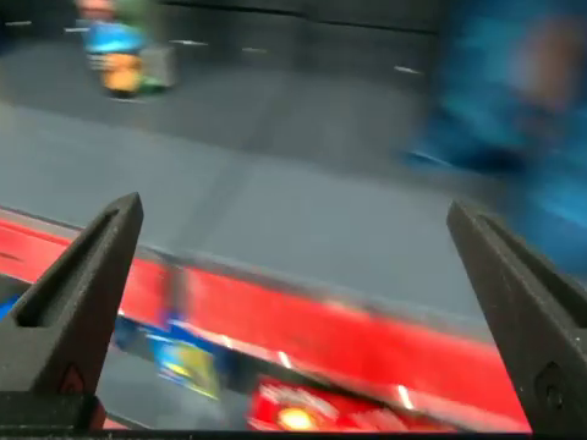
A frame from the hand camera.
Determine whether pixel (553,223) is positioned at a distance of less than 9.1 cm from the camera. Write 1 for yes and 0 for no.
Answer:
0
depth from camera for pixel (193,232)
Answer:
Looks like 24.2 cm.
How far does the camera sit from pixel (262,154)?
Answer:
Looks like 30.3 cm.
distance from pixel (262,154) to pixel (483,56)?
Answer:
About 15.8 cm.
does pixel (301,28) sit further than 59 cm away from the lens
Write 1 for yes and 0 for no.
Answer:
0
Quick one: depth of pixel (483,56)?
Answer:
It's about 24.9 cm away.
